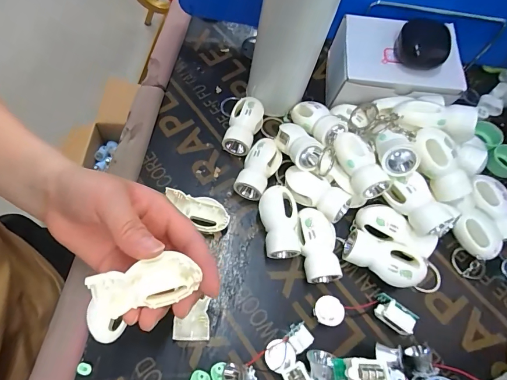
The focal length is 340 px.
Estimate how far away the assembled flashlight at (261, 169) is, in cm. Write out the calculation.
Endpoints: (274, 140), (240, 197)
Actual size ≈ 6.6 cm
Size in the image = √((274 − 240)² + (197 − 140)²) = 66 px
Depth = focal length × actual size / size in the image = 340 × 6.6 / 66 = 34.0 cm
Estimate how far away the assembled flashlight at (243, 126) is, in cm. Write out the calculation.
Endpoints: (253, 97), (234, 155)
Actual size ≈ 6.5 cm
Size in the image = √((253 − 234)² + (155 − 97)²) = 61 px
Depth = focal length × actual size / size in the image = 340 × 6.5 / 61 = 36.2 cm
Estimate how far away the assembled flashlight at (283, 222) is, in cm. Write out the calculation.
Endpoints: (273, 185), (286, 259)
Actual size ≈ 7.0 cm
Size in the image = √((286 − 273)² + (259 − 185)²) = 75 px
Depth = focal length × actual size / size in the image = 340 × 7.0 / 75 = 31.7 cm
